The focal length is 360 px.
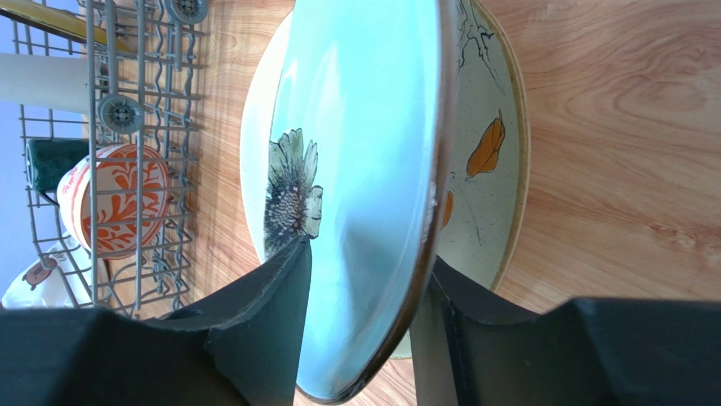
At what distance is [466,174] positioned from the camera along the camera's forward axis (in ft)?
0.519

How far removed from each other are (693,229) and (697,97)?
0.144ft

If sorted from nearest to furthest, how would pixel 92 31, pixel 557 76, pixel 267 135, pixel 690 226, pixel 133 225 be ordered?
1. pixel 690 226
2. pixel 557 76
3. pixel 267 135
4. pixel 92 31
5. pixel 133 225

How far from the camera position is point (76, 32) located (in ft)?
1.276

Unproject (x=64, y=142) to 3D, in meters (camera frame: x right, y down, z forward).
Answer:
(-0.456, -0.092, 0.562)

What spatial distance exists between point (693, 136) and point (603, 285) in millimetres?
60

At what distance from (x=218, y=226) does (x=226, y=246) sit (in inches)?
0.88

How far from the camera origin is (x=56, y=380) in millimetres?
31

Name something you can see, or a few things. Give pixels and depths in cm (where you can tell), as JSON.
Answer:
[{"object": "cream plate", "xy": [483, 194], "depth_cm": 15.5}, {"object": "green plate", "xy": [364, 127]}, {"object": "tabletop", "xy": [609, 127], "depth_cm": 13.6}]

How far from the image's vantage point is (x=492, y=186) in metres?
0.152

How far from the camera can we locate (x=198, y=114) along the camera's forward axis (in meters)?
0.365

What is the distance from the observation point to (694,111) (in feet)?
0.392

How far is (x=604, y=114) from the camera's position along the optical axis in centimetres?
13.7

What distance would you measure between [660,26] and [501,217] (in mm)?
85

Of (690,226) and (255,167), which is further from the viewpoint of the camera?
(255,167)

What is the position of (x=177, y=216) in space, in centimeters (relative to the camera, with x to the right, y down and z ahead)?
(-18.0, 1.5, 36.5)

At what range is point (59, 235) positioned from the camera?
0.655 metres

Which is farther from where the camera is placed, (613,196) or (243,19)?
(243,19)
